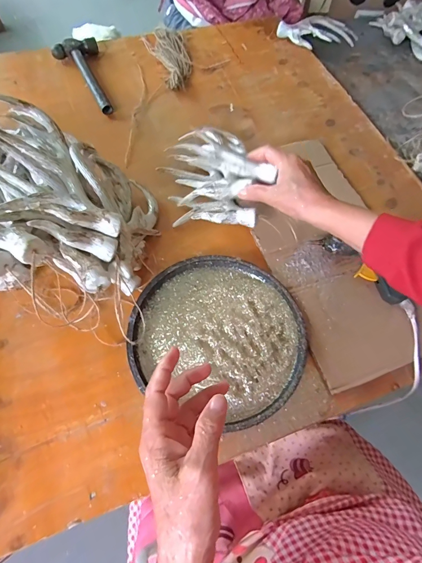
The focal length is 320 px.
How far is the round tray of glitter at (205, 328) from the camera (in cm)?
42.3
